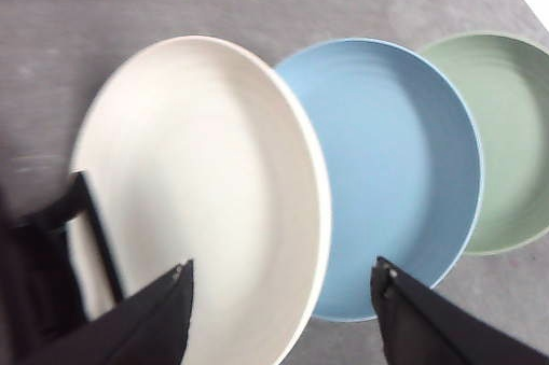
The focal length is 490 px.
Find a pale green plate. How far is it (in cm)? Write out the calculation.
Position in the image: (526, 102)
Endpoints: (494, 34), (540, 234)
Size in the image = √((540 − 494)² + (234 − 34)²) = 205 px
Real size ≈ 17.7 cm
Depth = focal length × real size / size in the image = 490 × 17.7 / 205 = 42.3 cm
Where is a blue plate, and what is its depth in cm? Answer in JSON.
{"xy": [392, 122], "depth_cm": 35.9}
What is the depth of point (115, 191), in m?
0.34
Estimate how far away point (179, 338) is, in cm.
11.5
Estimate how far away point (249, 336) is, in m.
0.26
